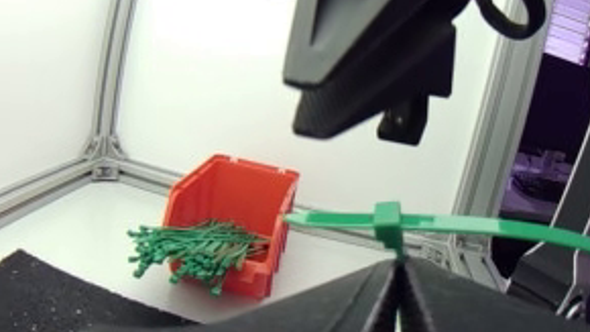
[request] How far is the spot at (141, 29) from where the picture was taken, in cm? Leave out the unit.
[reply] 84.0
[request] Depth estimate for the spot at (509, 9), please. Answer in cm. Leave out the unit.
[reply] 68.5
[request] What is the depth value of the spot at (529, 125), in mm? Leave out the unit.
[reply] 1698
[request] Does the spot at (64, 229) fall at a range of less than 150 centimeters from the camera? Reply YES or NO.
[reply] YES
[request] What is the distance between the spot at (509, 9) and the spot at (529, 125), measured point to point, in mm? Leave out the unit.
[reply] 1179
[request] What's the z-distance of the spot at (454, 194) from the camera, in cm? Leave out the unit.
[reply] 80.6
